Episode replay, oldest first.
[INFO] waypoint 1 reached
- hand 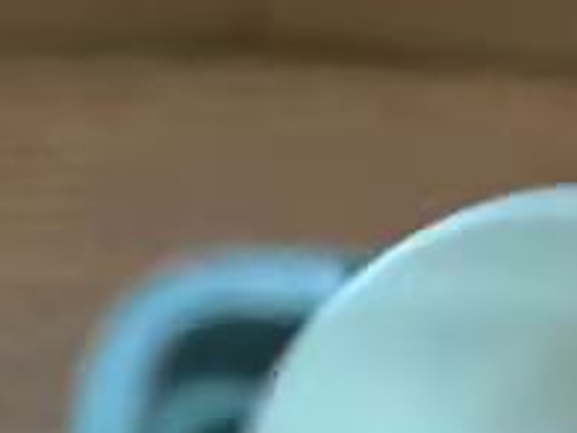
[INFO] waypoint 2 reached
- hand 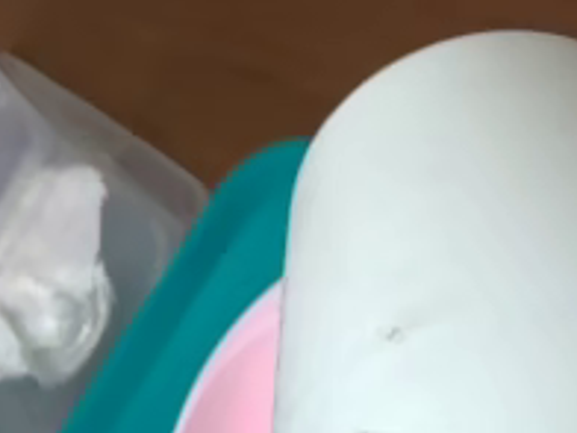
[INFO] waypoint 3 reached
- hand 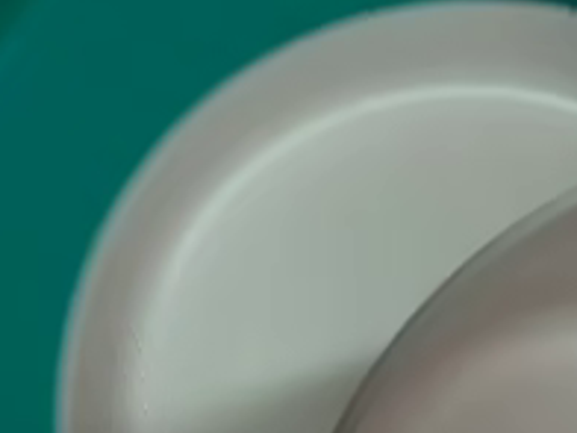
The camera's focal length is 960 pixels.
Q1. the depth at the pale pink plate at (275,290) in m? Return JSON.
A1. {"result_m": 0.225}

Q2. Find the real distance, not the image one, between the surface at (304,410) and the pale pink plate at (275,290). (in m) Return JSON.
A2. {"result_m": 0.029}

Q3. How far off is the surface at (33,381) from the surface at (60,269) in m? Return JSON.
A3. {"result_m": 0.028}

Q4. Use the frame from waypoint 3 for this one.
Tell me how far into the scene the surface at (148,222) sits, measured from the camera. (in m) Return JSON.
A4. {"result_m": 0.219}

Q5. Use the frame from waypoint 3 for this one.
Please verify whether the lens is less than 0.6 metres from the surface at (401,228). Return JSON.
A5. {"result": true}

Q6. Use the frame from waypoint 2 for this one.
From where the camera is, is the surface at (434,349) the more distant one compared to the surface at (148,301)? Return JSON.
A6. {"result": false}

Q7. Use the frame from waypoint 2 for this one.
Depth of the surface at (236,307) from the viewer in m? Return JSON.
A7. {"result_m": 0.429}

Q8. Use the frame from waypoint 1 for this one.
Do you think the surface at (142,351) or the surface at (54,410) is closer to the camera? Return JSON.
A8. {"result": "surface at (142,351)"}

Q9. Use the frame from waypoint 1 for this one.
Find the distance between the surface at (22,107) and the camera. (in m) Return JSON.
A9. {"result_m": 0.279}

